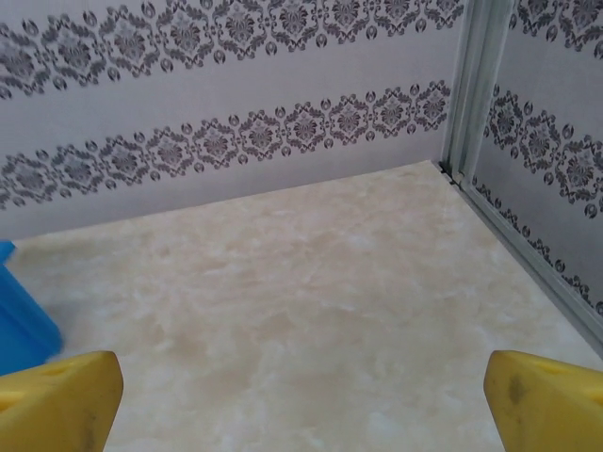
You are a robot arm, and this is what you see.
Checking: how far is the blue bin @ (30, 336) from my camera right now, in millimetres? A rough figure will do. Leave out the unit.
Answer: 322
How much do the fingers need to go left or right to get in line with the blue bin, in millimetres? A rough figure will do.
Answer: left: 238
